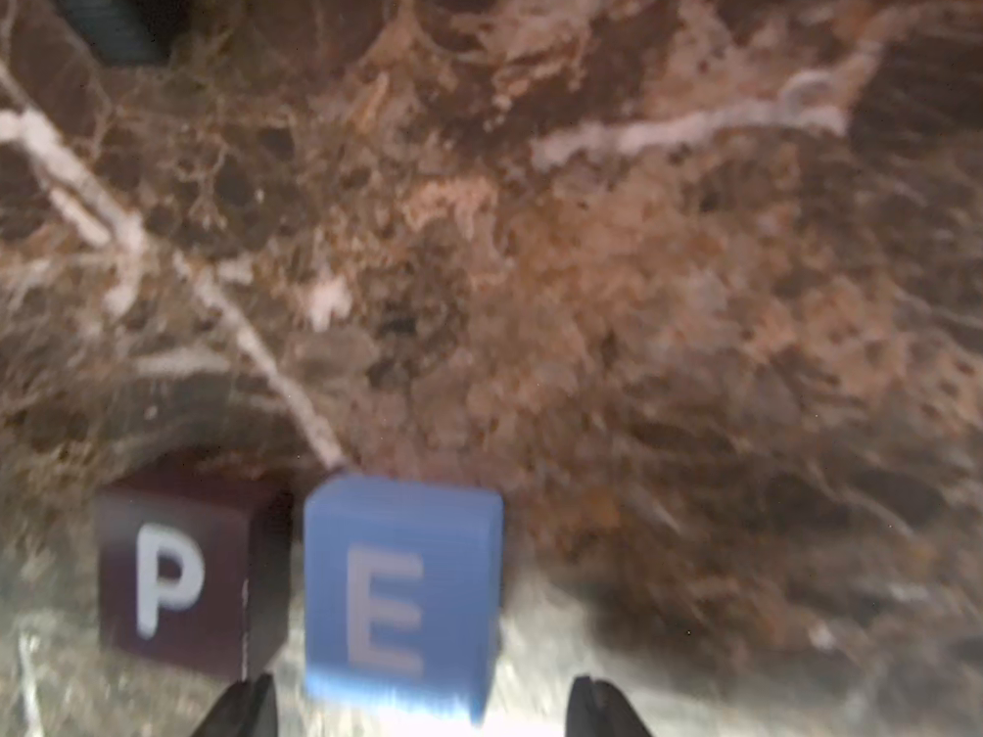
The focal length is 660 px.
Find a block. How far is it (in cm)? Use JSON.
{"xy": [401, 562], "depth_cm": 10.1}
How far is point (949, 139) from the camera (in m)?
0.087
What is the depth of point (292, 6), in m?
0.110
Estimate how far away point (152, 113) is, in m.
0.120
